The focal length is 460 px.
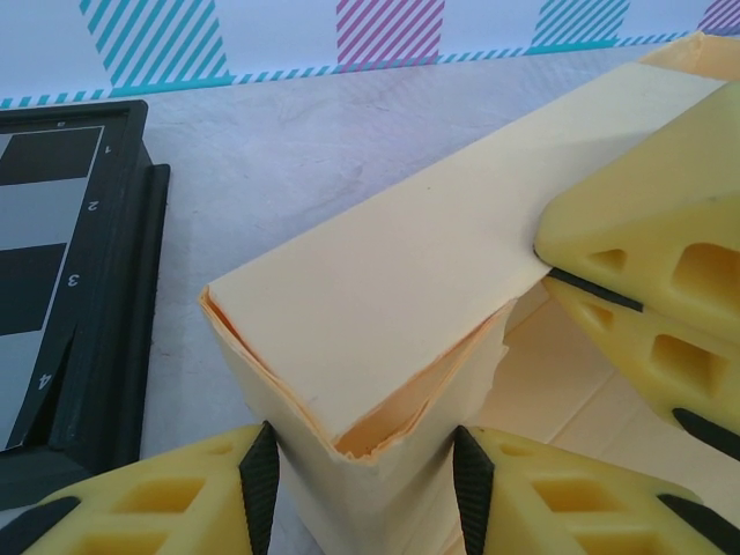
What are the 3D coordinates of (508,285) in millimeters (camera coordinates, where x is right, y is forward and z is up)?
(25, 79, -1)

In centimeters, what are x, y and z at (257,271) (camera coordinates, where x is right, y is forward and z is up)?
(-2.0, 8.5, 0.1)

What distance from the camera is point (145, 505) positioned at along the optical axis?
6.8cm

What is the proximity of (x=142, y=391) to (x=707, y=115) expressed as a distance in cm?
18.4

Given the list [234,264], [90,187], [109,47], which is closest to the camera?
[90,187]

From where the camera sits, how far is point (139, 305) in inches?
7.43

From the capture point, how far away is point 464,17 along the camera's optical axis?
36.6 centimetres

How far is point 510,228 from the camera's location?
0.089m

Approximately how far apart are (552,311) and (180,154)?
0.226 meters

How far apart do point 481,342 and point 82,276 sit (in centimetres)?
14.4

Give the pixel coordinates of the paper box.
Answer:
(393, 289)

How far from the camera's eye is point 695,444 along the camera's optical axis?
163 millimetres

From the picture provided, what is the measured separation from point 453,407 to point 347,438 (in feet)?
0.082

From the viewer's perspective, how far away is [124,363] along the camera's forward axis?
165mm

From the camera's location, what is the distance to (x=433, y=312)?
0.077 metres

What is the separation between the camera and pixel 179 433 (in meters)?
0.164

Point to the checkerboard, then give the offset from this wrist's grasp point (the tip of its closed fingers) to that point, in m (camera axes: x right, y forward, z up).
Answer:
(58,278), offset (-0.108, 0.065, 0.036)

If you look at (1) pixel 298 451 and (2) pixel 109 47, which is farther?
(2) pixel 109 47

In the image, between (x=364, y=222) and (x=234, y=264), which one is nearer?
(x=364, y=222)
